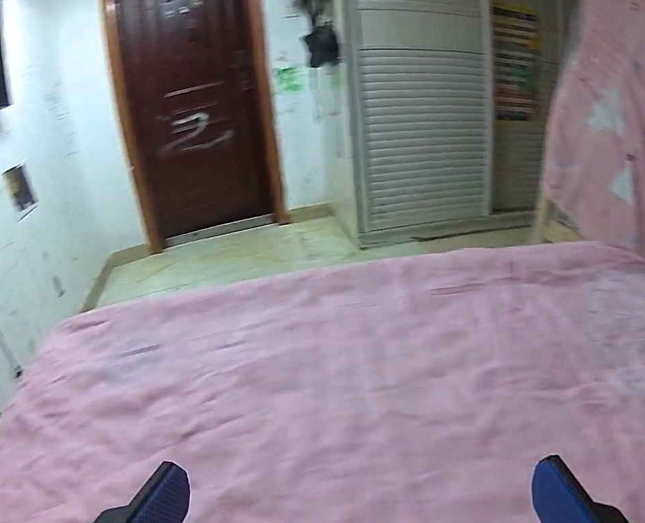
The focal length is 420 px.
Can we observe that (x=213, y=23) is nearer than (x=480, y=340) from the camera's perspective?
No

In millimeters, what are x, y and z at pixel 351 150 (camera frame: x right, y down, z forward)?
(132, -545, 1972)

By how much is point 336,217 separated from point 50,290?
1.647 metres

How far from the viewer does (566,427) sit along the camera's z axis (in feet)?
0.584

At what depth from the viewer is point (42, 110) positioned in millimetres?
1676

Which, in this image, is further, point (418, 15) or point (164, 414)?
point (418, 15)

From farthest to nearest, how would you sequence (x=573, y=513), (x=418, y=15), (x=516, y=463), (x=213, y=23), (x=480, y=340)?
(x=213, y=23), (x=418, y=15), (x=480, y=340), (x=516, y=463), (x=573, y=513)

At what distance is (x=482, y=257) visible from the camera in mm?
331

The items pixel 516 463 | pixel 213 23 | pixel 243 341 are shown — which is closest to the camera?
pixel 516 463

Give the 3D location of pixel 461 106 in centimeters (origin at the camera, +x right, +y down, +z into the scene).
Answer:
(68.0, -82.6, 195.5)

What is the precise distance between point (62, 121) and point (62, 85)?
248 millimetres

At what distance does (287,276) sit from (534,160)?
92.88 inches

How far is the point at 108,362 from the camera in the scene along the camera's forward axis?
0.273 m

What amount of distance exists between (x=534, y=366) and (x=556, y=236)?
162.7 centimetres

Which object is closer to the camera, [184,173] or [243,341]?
[243,341]

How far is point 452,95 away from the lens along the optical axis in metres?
1.926

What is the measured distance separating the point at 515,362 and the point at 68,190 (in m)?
2.353

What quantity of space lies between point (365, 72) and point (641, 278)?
175.3 cm

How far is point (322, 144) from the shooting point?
2455mm

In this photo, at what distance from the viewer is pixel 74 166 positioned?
2.088 metres

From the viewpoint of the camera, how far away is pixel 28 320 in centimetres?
132.9

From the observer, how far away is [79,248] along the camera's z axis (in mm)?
2002

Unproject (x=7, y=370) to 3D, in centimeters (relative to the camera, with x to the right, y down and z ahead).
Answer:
(-108.9, 29.7, 108.9)
